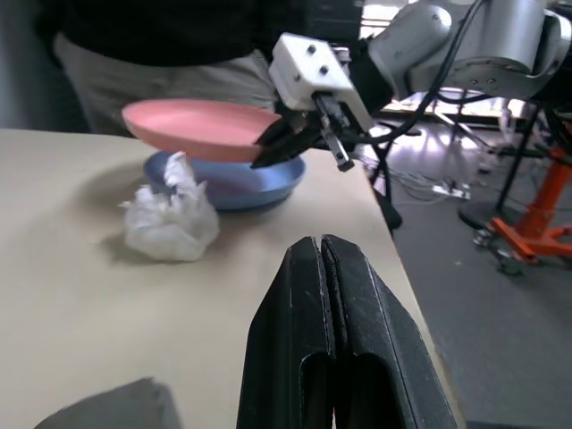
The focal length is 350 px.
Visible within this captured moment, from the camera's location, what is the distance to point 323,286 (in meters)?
0.071

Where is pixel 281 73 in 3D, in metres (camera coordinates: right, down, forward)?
(-0.003, -0.106, 0.262)

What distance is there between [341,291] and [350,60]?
27.4 centimetres

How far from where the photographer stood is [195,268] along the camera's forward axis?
291 millimetres

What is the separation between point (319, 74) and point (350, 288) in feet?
0.712

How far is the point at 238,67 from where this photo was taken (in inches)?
29.11

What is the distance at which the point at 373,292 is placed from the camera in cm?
7.0

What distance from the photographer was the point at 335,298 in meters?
0.068

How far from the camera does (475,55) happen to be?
0.261 meters

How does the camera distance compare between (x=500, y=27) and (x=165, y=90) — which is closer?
(x=500, y=27)

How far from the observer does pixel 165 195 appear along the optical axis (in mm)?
291

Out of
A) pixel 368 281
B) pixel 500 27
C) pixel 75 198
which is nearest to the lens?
pixel 368 281

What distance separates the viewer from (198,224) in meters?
0.297

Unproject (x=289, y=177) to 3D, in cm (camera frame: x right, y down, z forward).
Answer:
(0.3, -4.9, 44.1)

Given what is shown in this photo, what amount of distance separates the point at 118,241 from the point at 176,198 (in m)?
0.079

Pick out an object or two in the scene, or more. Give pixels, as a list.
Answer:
- blue plate (237, 179)

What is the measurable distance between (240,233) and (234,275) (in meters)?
0.061

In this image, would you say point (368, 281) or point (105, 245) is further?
point (105, 245)
